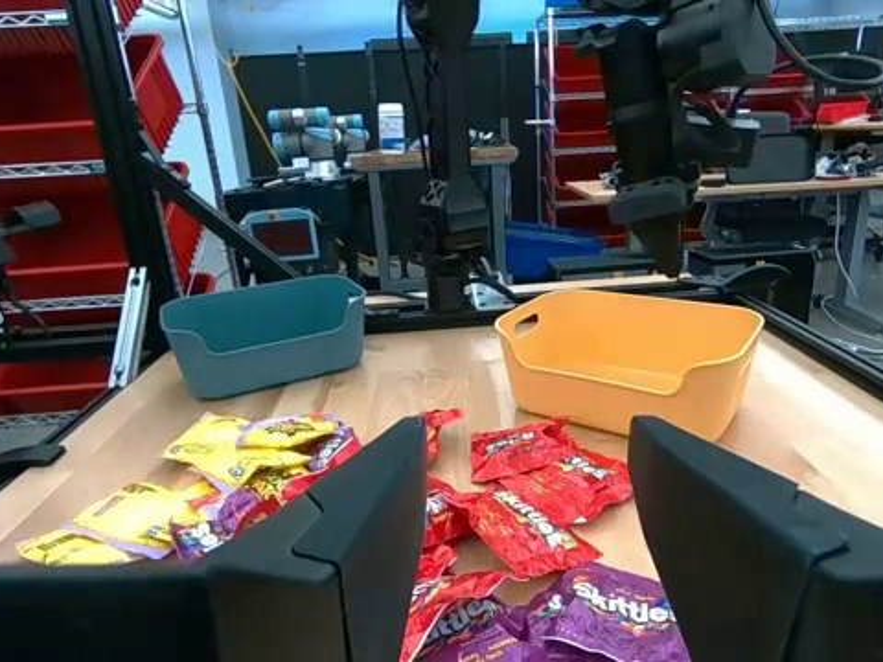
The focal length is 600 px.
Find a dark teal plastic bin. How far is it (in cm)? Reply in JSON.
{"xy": [243, 361], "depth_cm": 58.7}
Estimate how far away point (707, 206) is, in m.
2.74
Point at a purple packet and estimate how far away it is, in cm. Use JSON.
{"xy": [604, 615], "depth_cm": 28.6}
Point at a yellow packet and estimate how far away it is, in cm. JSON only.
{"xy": [59, 548], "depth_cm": 35.5}
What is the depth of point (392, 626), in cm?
8.3
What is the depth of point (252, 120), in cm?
299.2
